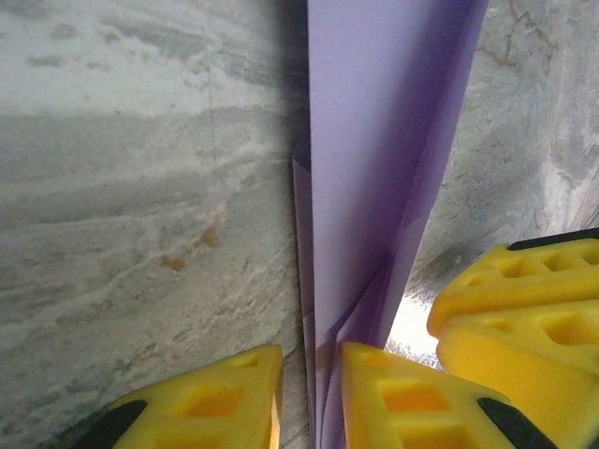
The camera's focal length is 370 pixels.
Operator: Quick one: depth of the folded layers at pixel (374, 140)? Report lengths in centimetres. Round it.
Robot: 9 centimeters
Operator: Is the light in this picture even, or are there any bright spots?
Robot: The light is uneven, with a bright glare on the surface at the right.
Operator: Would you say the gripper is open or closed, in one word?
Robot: Open
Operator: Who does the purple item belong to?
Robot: I can't tell who owns it from the photo.
